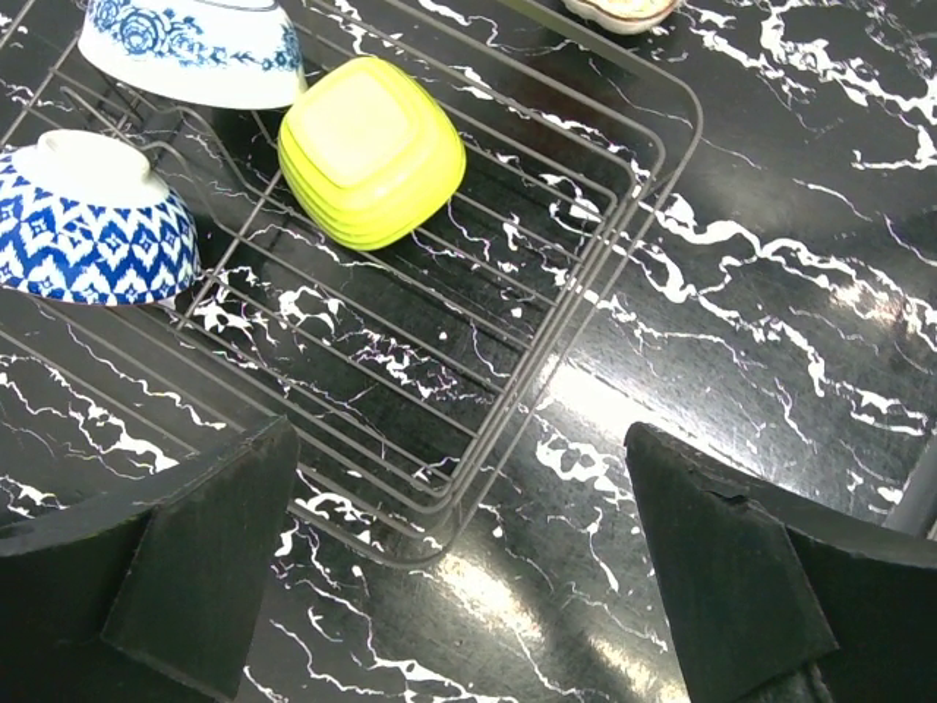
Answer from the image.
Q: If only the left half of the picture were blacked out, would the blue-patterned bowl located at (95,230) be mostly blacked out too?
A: Yes
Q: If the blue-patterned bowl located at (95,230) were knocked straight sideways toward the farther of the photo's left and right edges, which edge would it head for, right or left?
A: Right
